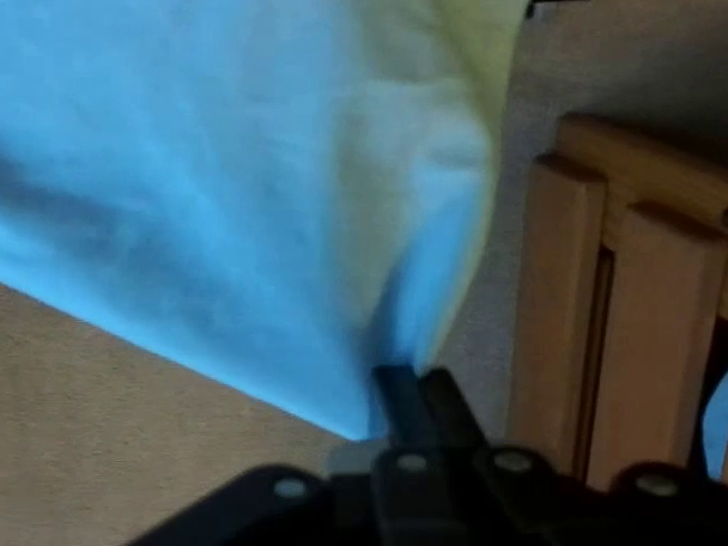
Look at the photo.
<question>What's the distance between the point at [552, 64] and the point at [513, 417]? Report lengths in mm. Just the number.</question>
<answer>479</answer>
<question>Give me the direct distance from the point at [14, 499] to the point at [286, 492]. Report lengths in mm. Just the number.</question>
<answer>1100</answer>
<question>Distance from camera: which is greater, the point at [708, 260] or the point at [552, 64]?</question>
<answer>point at [552, 64]</answer>
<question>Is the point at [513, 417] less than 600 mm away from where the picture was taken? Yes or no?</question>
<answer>no</answer>
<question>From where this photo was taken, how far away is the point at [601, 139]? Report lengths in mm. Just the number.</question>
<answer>1071</answer>
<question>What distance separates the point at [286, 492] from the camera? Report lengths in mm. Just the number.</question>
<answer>116</answer>
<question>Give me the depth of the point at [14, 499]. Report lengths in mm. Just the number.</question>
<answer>1088</answer>
